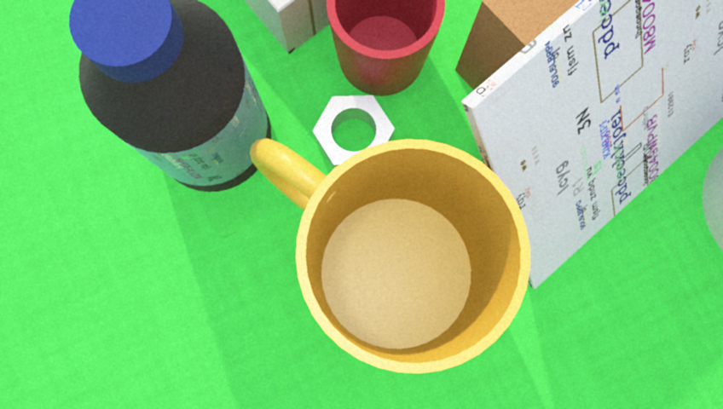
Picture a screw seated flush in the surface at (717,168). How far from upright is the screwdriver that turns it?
90°
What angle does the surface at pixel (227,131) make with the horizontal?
90°
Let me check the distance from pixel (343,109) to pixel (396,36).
4.9 cm
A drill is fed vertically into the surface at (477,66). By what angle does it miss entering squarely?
90°
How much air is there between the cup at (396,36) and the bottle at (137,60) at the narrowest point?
3.8 cm
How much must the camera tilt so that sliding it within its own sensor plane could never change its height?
10°
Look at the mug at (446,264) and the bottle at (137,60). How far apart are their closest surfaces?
0.7 cm
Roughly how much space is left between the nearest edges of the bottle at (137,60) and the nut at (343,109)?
2.1 cm
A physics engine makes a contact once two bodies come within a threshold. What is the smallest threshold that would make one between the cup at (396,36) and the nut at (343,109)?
0.5 cm
